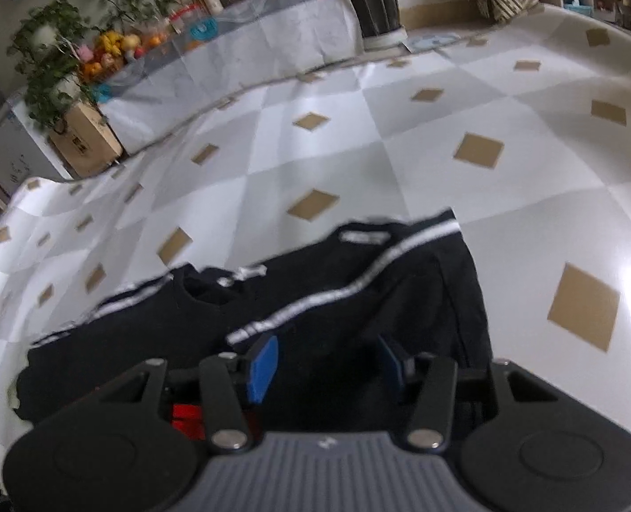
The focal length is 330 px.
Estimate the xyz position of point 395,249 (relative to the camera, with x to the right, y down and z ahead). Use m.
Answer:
(0.046, -0.004, 0.186)

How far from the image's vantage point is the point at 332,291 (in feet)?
0.591

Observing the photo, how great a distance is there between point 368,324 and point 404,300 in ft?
0.089

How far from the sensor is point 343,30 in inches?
44.12

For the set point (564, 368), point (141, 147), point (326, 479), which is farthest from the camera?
point (141, 147)

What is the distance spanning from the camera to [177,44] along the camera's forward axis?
109.3 cm

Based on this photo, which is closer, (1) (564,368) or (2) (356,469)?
(2) (356,469)

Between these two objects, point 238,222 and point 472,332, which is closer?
point 472,332

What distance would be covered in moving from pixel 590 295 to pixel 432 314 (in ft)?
0.326

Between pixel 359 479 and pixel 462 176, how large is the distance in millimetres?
265

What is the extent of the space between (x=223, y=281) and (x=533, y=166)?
271 millimetres

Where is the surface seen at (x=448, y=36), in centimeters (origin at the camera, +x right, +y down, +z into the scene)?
(56.6, -96.9, 113.4)

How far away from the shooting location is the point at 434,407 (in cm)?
6.6

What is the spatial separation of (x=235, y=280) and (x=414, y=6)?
5.648 feet

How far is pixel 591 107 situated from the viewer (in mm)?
233

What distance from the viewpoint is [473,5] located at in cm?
120.2

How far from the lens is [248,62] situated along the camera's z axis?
3.921 ft

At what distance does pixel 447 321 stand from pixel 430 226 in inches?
2.42

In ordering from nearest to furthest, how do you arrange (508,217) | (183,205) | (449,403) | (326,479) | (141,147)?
1. (326,479)
2. (449,403)
3. (508,217)
4. (183,205)
5. (141,147)

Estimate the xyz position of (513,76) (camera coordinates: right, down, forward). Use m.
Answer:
(0.265, -0.248, 0.345)

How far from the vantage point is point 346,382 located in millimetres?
140

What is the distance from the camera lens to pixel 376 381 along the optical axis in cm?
13.6

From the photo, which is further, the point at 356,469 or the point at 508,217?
the point at 508,217
